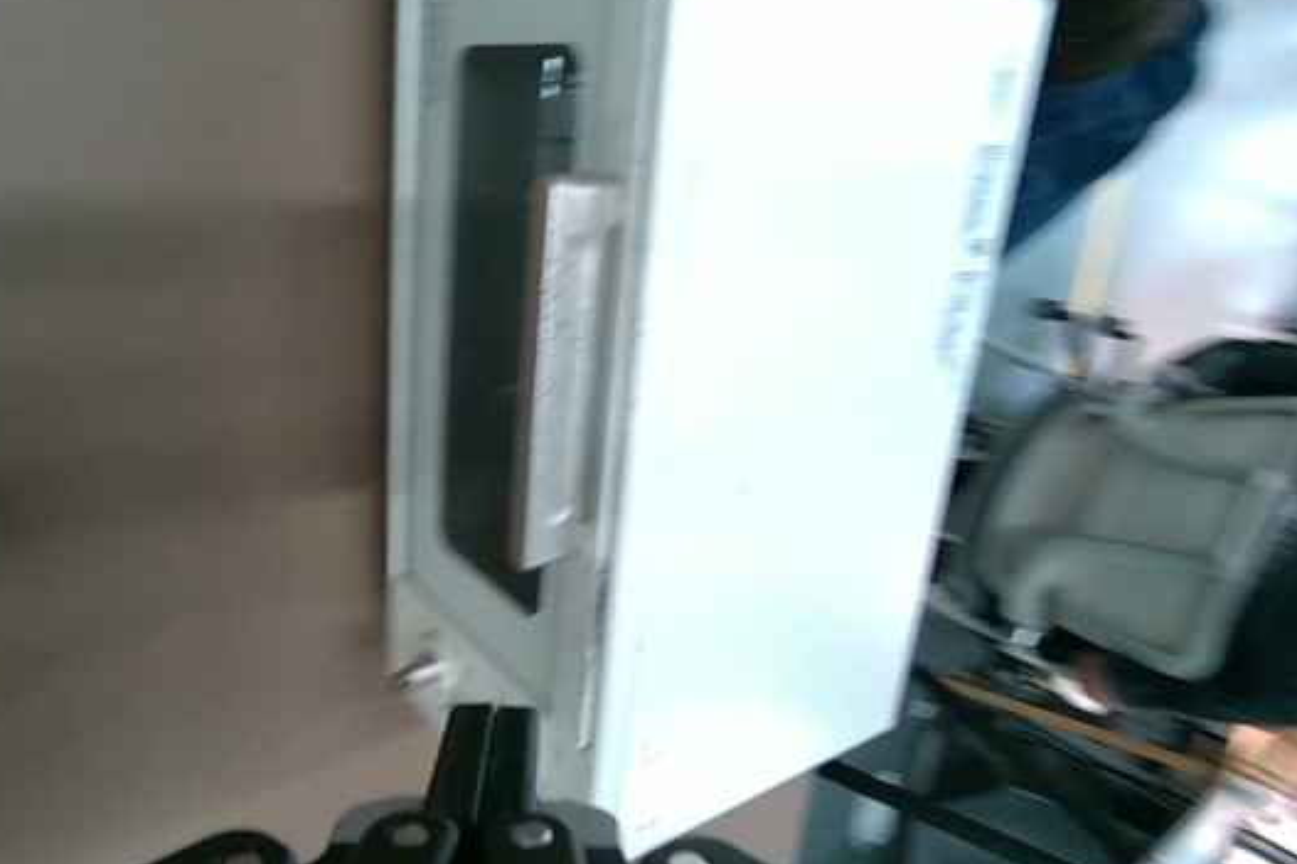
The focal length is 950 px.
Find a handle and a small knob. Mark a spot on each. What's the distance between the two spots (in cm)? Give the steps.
Handle: pixel (559, 375), depth ≈ 31.2 cm
Small knob: pixel (414, 670), depth ≈ 45.4 cm
Offset across the image ≈ 15.3 cm
Depth offset = 45.4 − 31.2 = 14.2 cm
Distance = √(offset across the image² + depth offset²) = √(15.3² + 14.2²) = 20.9 cm
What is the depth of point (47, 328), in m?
0.389
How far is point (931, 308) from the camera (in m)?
0.396
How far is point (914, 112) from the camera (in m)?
0.352
